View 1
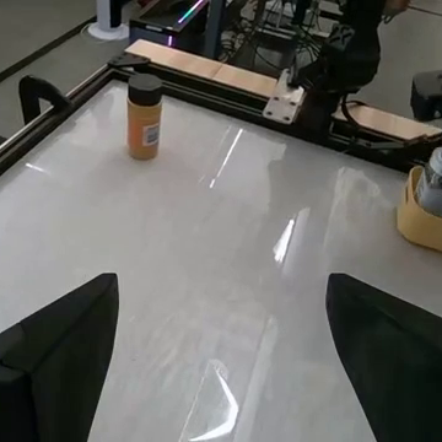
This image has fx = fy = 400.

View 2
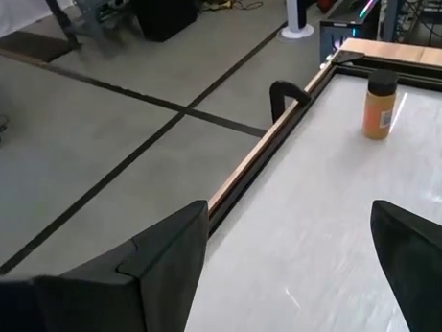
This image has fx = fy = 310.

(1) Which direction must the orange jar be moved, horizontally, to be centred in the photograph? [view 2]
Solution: Left.
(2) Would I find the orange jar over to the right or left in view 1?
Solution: Left.
